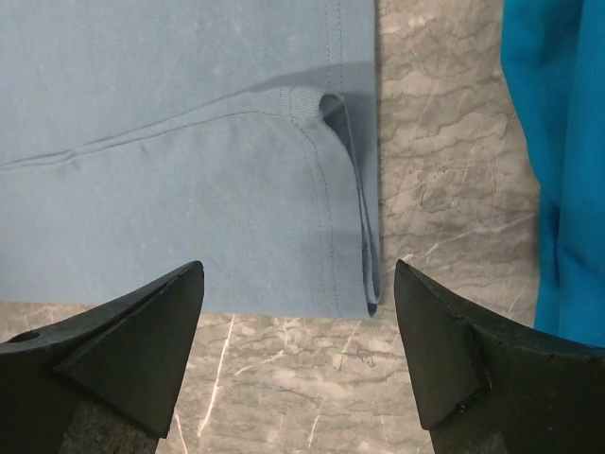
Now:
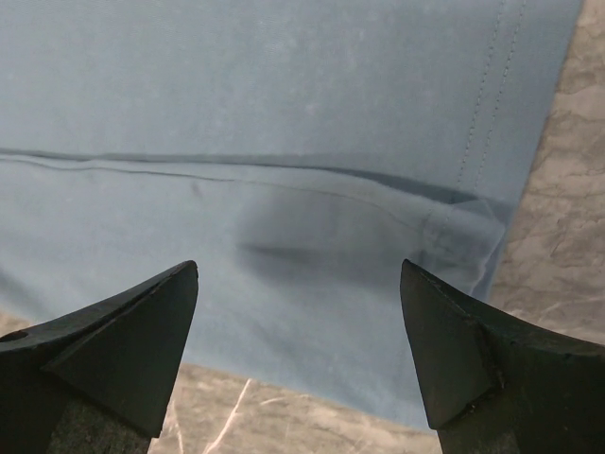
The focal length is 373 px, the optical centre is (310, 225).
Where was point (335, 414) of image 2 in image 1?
[293, 374]
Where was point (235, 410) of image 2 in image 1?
[217, 384]
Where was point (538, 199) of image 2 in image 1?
[399, 161]
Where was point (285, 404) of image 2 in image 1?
[254, 371]
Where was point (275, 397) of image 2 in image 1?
[245, 366]
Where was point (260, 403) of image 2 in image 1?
[234, 374]
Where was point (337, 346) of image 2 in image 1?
[282, 310]
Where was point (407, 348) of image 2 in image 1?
[335, 302]
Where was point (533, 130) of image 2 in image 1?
[381, 109]
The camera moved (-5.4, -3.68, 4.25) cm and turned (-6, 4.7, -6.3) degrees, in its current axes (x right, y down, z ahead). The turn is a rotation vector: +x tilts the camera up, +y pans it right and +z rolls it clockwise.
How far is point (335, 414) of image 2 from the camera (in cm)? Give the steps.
Same point in image 1: (293, 374)
Lens distortion: small
Without the rotation = (293, 374) rotated by (6, -4.7, 6.3) degrees = (250, 327)
Parallax in y = 327 − 414 = -87 px
Pixels from centre = 327 − 225 = 102 px
Depth = (focal length × move down − pixels from centre × move ahead) / parallax = (373 × (-3.68) − 102 × 4.25) / (-87) = (-1372.64 − 433.5) / (-87) = -1806.14 / (-87) = 20.8 cm
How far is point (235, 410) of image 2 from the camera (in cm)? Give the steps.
Same point in image 1: (217, 384)
Lens distortion: small
Without the rotation = (217, 384) rotated by (6, -4.7, 6.3) degrees = (173, 331)
Parallax in y = 331 − 410 = -79 px
Pixels from centre = 331 − 225 = 106 px
Depth = (focal length × move down − pixels from centre × move ahead) / parallax = (373 × (-3.68) − 106 × 4.25) / (-79) = (-1372.64 − 450.5) / (-79) = -1823.14 / (-79) = 23.1 cm
